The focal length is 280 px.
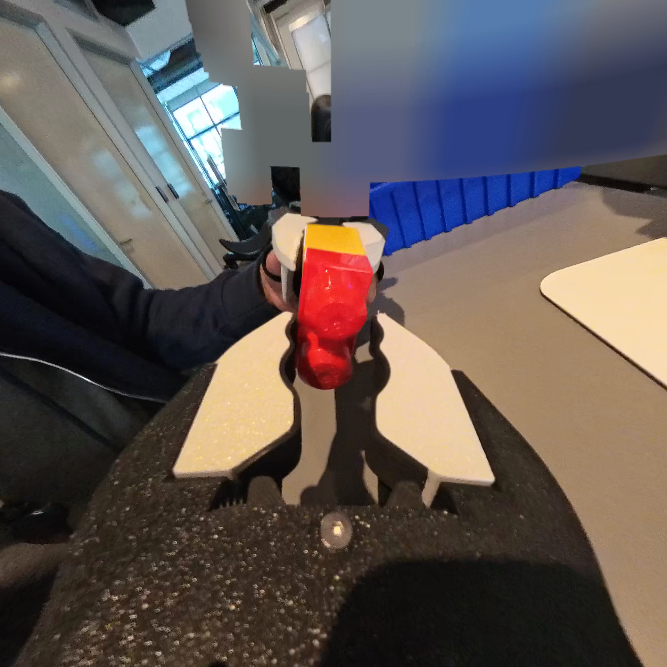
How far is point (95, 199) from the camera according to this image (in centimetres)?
212.8

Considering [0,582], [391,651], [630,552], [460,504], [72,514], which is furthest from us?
[72,514]

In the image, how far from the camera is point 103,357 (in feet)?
1.027

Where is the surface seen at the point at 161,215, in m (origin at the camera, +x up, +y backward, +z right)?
(1.185, -2.812, -1.726)

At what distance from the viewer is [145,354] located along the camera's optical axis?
1.252 ft

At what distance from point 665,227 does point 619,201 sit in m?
0.082

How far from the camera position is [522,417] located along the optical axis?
17.4cm

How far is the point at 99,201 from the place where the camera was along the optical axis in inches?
85.12

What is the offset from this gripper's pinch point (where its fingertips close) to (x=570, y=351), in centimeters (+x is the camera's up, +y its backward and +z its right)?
(-2.1, -5.3, 16.7)

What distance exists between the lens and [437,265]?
1.195 feet

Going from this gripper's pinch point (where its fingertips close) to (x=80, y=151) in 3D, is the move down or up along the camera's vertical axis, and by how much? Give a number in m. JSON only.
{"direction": "up", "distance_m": 1.384}

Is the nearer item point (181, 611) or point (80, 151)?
point (181, 611)

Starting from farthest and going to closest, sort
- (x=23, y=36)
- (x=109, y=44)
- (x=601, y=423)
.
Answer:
(x=109, y=44)
(x=23, y=36)
(x=601, y=423)

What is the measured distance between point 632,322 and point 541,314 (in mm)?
52

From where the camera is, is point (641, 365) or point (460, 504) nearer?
point (460, 504)

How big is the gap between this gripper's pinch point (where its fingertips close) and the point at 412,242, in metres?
0.350

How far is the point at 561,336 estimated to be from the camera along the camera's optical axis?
8.24 inches

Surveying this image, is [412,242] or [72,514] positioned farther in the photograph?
[412,242]

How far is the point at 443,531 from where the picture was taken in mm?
50

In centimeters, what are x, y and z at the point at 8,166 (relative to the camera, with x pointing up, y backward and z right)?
(102.8, -172.0, -199.9)

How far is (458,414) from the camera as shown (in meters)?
0.078

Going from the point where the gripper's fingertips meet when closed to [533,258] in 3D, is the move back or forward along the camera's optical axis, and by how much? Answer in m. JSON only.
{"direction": "forward", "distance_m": 0.153}

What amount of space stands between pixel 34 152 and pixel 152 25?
8.700ft

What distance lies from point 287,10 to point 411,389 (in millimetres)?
7174

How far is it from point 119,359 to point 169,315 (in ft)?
0.265

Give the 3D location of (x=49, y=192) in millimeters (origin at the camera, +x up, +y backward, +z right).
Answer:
(946, -1879, -1904)

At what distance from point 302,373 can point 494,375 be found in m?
0.154
